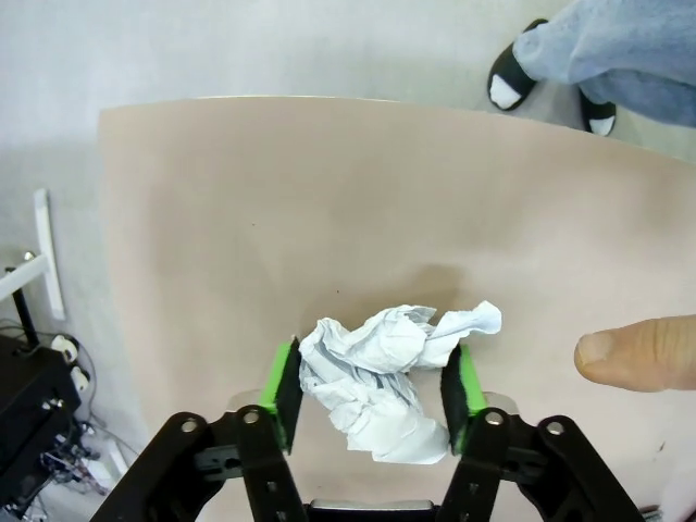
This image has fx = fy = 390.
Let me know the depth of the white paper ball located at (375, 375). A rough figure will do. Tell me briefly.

Close to 133mm.

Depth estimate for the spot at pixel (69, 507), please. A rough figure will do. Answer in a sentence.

The depth is 1793mm.

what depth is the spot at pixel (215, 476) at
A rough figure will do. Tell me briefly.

Somewhere near 96mm.

